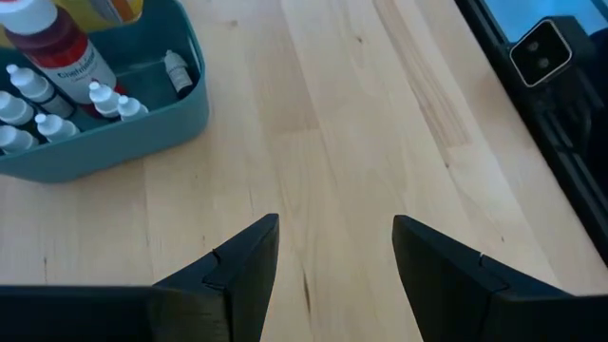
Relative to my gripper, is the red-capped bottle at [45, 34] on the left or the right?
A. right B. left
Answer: B.
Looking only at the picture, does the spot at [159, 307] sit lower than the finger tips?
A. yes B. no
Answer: A.
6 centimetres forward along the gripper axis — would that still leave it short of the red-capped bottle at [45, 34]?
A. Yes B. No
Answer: A.
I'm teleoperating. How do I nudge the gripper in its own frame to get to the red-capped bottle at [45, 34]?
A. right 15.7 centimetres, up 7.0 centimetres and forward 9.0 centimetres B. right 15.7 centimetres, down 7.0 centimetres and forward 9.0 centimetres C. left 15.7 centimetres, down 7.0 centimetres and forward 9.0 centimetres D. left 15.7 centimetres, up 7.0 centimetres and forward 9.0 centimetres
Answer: D.
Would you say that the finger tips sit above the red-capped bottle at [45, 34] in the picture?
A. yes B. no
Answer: B.
